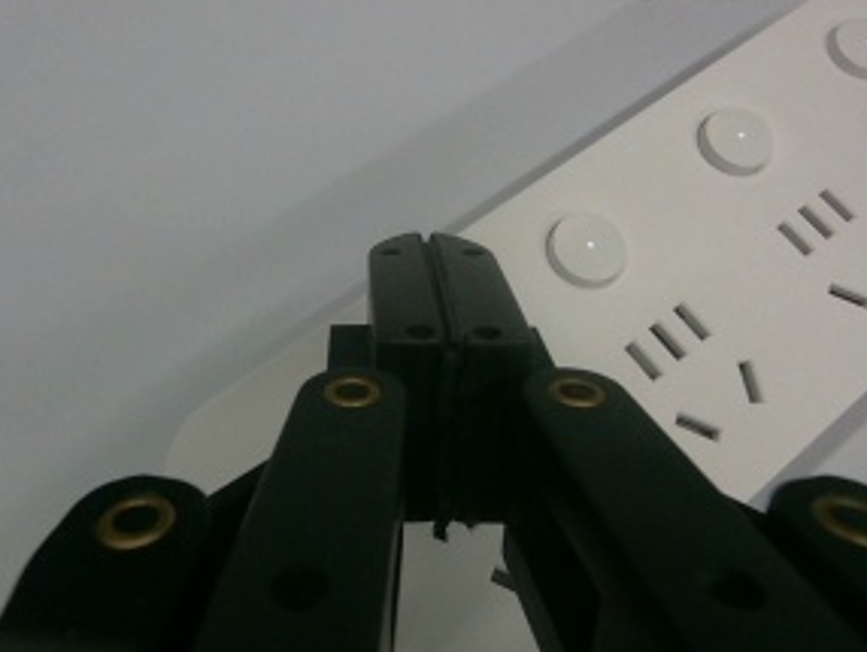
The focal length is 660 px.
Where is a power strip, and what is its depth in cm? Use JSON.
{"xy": [750, 247], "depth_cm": 12.6}
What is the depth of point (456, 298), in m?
0.091
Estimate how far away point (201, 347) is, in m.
0.148
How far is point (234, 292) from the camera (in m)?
0.153
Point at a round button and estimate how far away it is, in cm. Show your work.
Location: (586, 241)
Endpoints: (550, 250), (625, 250)
Apparent size = 625 - 550 = 75 px
True size: about 1.4 cm
Distance = focal length * true size / apparent size = 660 * 1.4 / 75 = 12.3 cm
